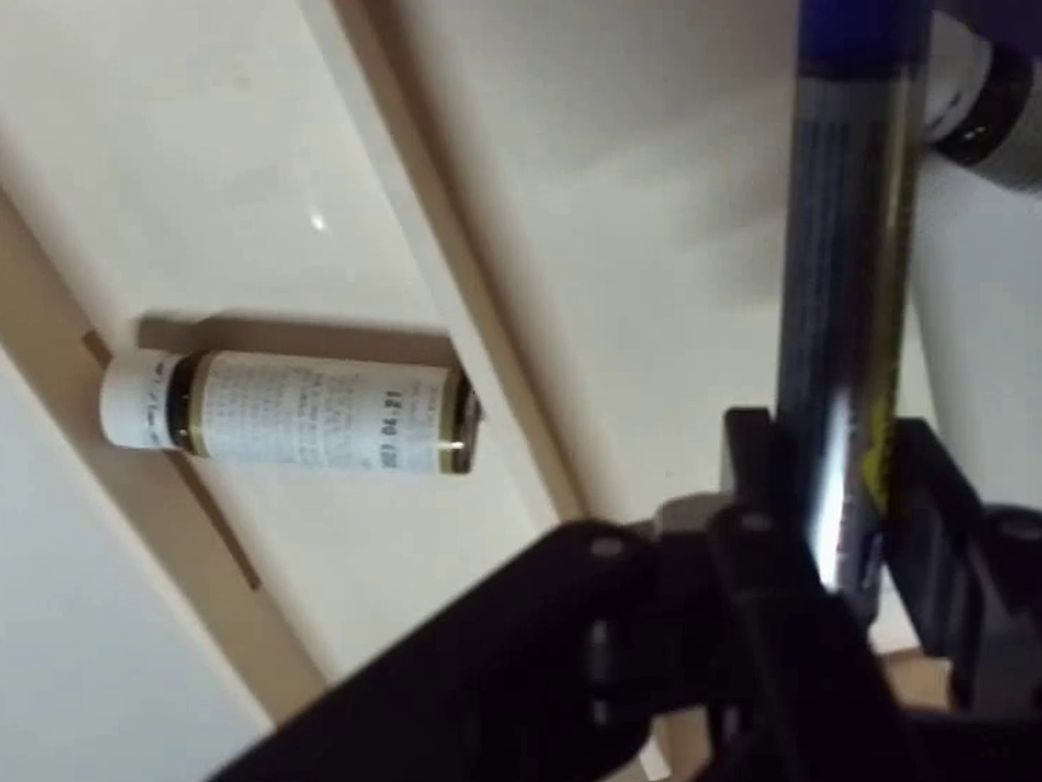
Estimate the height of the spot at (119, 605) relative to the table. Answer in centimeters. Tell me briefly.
Relative to the table, the height of the spot at (119, 605) is 0.0 centimeters.

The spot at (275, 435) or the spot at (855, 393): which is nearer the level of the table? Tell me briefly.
Of the spot at (275, 435) and the spot at (855, 393), the spot at (275, 435) is lower.

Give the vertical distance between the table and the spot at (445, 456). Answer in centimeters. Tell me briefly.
The spot at (445, 456) is 2.4 centimeters above the table.

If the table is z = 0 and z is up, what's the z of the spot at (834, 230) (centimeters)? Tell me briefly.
Relative to the table, the height of the spot at (834, 230) is 7.7 centimeters.

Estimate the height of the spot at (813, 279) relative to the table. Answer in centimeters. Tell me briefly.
The spot at (813, 279) is 7.7 centimeters above the table.

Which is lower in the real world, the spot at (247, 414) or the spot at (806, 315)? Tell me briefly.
The one that's lower is the spot at (247, 414).

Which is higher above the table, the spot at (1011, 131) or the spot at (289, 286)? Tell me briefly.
The one that's higher is the spot at (1011, 131).

